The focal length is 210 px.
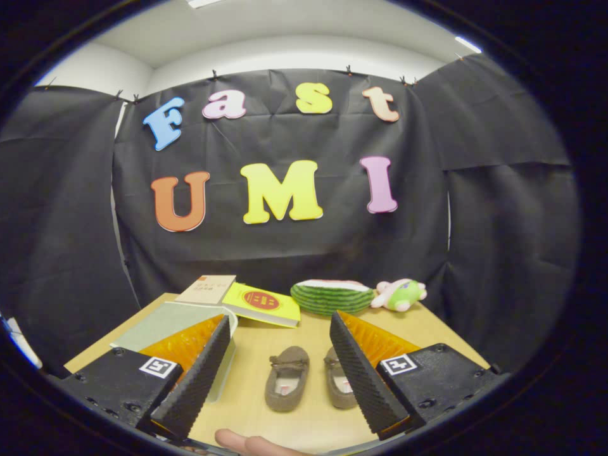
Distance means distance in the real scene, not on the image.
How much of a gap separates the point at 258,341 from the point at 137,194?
1.051 meters

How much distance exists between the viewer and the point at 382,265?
97.9cm

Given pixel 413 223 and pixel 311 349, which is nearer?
pixel 311 349

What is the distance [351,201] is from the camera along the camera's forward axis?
94.8 cm

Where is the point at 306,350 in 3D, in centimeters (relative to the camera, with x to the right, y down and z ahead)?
(1.8, 39.9, 49.7)

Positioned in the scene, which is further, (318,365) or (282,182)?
(282,182)

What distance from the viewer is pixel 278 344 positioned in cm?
53.2

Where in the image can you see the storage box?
(170, 323)

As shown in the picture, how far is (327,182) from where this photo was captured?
944 millimetres

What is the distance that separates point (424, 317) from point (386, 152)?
86.6 centimetres

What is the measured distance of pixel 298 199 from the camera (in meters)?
0.943

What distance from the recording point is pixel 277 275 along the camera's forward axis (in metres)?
0.940

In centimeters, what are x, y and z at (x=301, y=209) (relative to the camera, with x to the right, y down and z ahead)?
(-1.2, -9.5, 94.5)

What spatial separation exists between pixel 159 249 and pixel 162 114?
928 millimetres

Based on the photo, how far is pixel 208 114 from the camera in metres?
0.870

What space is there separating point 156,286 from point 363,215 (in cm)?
118.8

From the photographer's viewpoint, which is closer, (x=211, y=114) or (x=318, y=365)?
(x=318, y=365)

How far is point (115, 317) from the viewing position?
2.128ft
